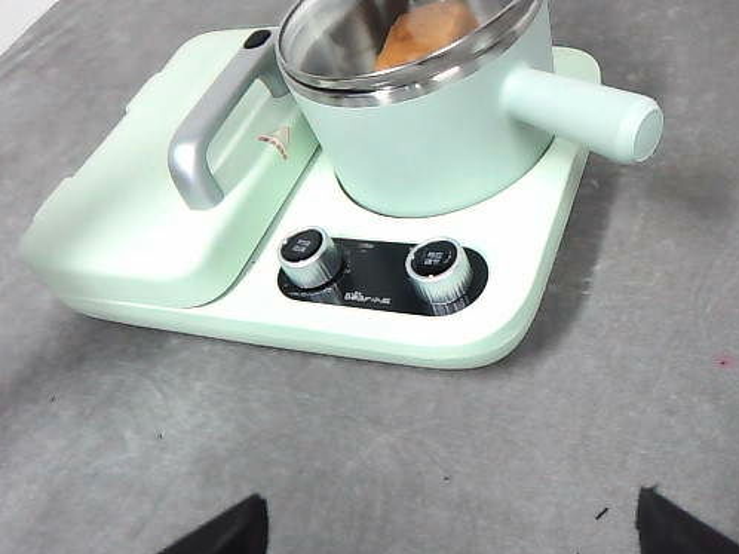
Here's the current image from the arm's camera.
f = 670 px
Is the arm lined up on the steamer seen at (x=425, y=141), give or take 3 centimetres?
no

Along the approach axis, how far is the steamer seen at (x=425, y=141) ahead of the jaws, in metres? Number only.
0.271

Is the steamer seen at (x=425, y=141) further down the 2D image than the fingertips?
no

